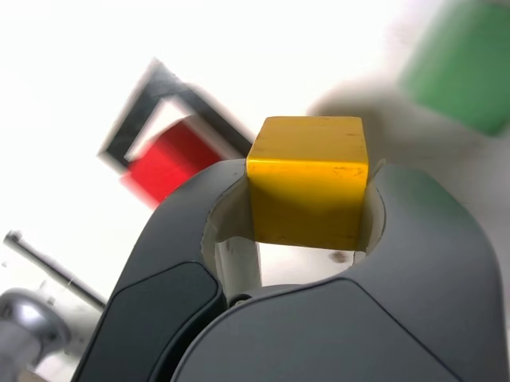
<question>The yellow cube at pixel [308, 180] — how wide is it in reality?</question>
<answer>4 cm</answer>
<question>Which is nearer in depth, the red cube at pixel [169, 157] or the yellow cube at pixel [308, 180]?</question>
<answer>the yellow cube</answer>
